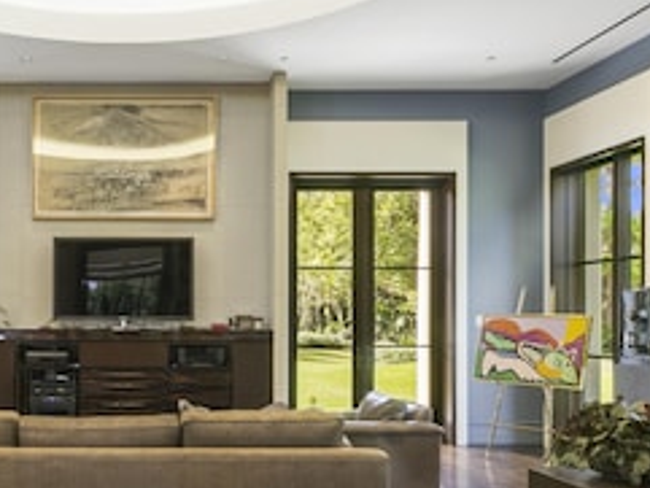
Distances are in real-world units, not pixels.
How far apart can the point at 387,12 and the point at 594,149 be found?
2675 mm

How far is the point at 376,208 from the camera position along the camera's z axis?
29.8 ft

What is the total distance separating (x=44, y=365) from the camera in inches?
295

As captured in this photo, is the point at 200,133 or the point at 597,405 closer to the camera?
the point at 597,405

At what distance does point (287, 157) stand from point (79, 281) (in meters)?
2.44

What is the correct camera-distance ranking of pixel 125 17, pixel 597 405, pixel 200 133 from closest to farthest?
pixel 597 405 < pixel 125 17 < pixel 200 133

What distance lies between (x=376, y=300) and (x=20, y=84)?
171 inches

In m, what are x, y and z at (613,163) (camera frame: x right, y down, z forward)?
(2.47, -0.69, 8.33)

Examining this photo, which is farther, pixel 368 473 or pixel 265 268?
pixel 265 268

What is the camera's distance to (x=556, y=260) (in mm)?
9028

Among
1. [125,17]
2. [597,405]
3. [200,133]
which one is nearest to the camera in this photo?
[597,405]

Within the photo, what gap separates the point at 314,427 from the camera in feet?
13.5

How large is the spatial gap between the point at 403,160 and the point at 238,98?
5.95 ft

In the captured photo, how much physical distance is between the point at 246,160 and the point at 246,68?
980 mm

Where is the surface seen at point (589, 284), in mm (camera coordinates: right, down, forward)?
(2395, 428, 8651)

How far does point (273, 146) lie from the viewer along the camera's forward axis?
27.3ft

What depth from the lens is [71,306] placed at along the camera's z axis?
7871 millimetres

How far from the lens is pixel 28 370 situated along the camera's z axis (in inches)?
295

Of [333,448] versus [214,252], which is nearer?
[333,448]

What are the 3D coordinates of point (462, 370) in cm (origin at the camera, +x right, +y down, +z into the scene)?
(132, 133, 890)

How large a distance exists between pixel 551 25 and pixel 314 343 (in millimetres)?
3650

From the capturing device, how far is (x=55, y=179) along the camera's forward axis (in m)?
8.00

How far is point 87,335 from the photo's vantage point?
298 inches
